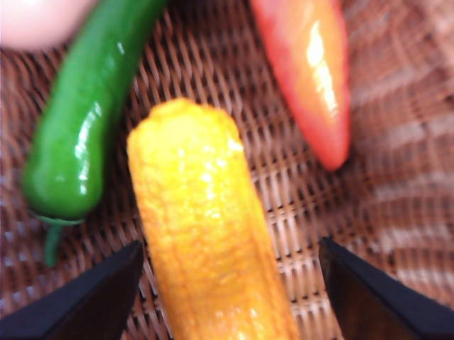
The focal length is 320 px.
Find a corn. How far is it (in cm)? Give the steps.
Position in the image: (209, 234)
Endpoints: (148, 245), (263, 211)
Size in pixels = √((263 − 148)² + (245 − 211)²) = 120 px
Actual size ≈ 4.5 cm
Distance from the camera = focal length × actual size / size in pixels = 320 × 4.5 / 120 = 12.0 cm
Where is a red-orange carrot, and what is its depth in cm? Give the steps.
Position in the image: (308, 71)
Endpoints: (280, 88), (347, 69)
Size in pixels = √((347 − 280)² + (88 − 69)²) = 70 px
Actual size ≈ 3.0 cm
Distance from the camera = focal length × actual size / size in pixels = 320 × 3.0 / 70 = 13.7 cm
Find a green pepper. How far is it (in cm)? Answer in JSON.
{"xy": [85, 127], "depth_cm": 13.0}
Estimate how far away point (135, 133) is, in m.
0.118
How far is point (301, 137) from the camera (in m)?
0.160
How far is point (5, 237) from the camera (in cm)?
16.3
